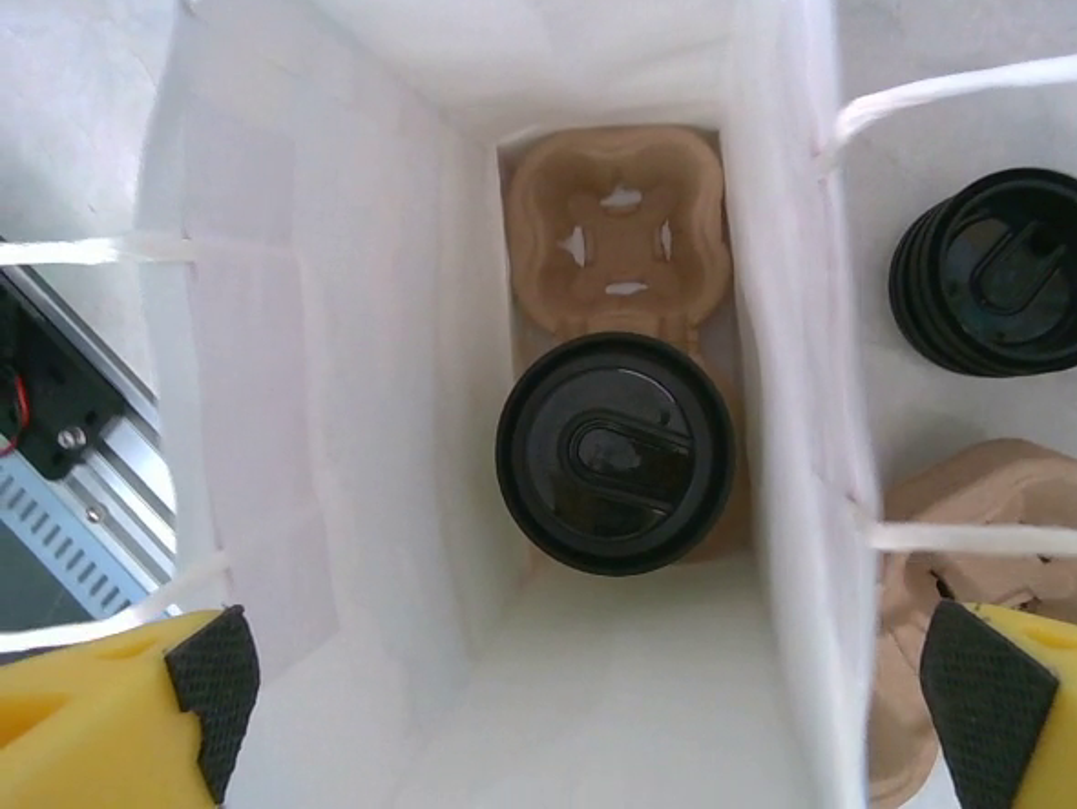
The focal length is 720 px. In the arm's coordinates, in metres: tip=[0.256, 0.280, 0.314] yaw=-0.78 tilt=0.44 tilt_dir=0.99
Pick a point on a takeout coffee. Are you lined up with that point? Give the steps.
Takeout coffee: at (619, 453)
Spot straight below the gripper: (628, 461)
Error right in the image ~ -0.003 m
Error up in the image ~ 0.003 m
Image right, in the arm's axes = (cos(yaw), sin(yaw)) = (cos(-0.78), sin(-0.78)) = (0.711, -0.703)
Image up, in the arm's axes = (-sin(yaw), cos(yaw)) = (0.703, 0.711)
Move = error right * image right + error up * image up = -0.003 * (0.711, -0.703) + 0.003 * (0.703, 0.711) = (0.000, 0.004) m
New position = tip + move = (0.256, 0.280) + (0.000, 0.004) = (0.256, 0.284) m
Length of the move = sqrt(0.000**2 + 0.004**2) = 0.004 m
Lined up (within 0.02 m)? 0.004 < 0.02, so yes
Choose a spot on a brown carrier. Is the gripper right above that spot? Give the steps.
Brown carrier: at (619, 227)
Spot straight below the gripper: (628, 461)
Error right in the image ~ -0.008 m
Error up in the image ~ 0.106 m
Image right, in the arm's axes = (cos(yaw), sin(yaw)) = (cos(-0.78), sin(-0.78)) = (0.711, -0.703)
Image up, in the arm's axes = (-sin(yaw), cos(yaw)) = (0.703, 0.711)
Move = error right * image right + error up * image up = -0.008 * (0.711, -0.703) + 0.106 * (0.703, 0.711) = (0.069, 0.081) m
New position = tip + move = (0.256, 0.280) + (0.069, 0.081) = (0.325, 0.361) m
Length of the move = sqrt(0.069**2 + 0.081**2) = 0.106 m
Lined up (within 0.02 m)? 0.106 >= 0.02, so no
